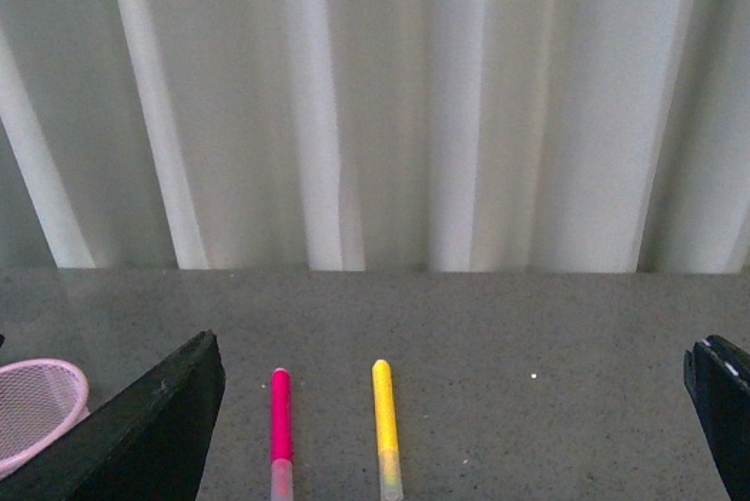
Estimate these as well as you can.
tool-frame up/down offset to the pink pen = 11 in down
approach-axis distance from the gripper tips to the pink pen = 8 in
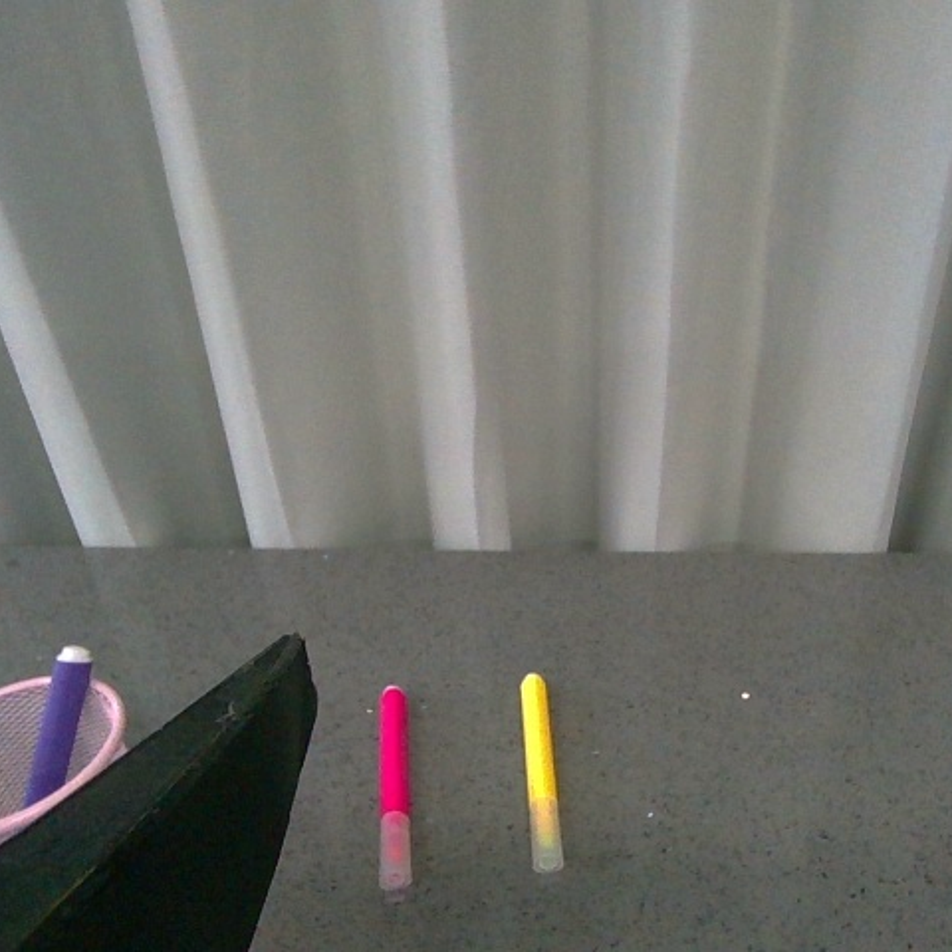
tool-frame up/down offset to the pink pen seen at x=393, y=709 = 11 in down
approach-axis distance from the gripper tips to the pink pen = 11 in
